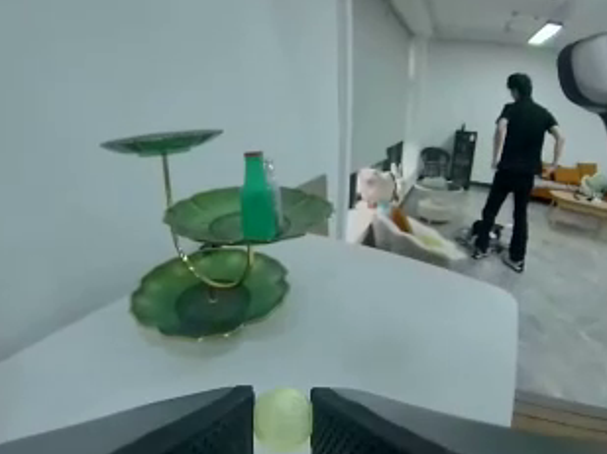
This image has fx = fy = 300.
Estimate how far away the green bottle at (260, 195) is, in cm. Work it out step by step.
Actual size ≈ 9.4 cm
Endpoints: (260, 152), (260, 240)
Size in pixels = 240 − 152 = 88 px
Distance from the camera = focal length × actual size ÷ size in pixels = 300 × 9.4 ÷ 88 = 32.0 cm
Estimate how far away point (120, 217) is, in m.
0.620
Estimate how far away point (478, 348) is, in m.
0.360
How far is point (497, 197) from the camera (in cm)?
251.1
